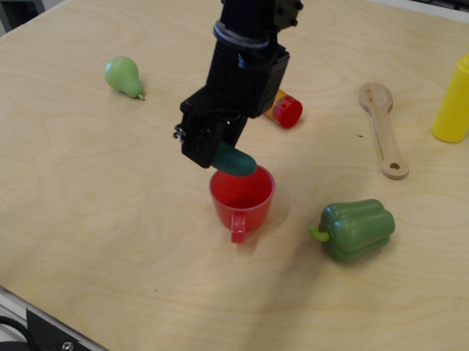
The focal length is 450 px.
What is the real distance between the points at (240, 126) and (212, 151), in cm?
3.8
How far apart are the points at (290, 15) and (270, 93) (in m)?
0.054
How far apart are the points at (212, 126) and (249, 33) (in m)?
0.071
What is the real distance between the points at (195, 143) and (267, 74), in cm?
8.9
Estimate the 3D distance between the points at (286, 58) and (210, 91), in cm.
6.0
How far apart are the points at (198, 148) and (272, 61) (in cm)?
9.7
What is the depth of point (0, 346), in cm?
25.6
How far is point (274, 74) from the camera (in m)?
0.306
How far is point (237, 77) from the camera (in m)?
0.313
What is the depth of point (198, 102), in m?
0.313
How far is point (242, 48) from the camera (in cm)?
29.7
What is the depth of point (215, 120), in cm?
32.7
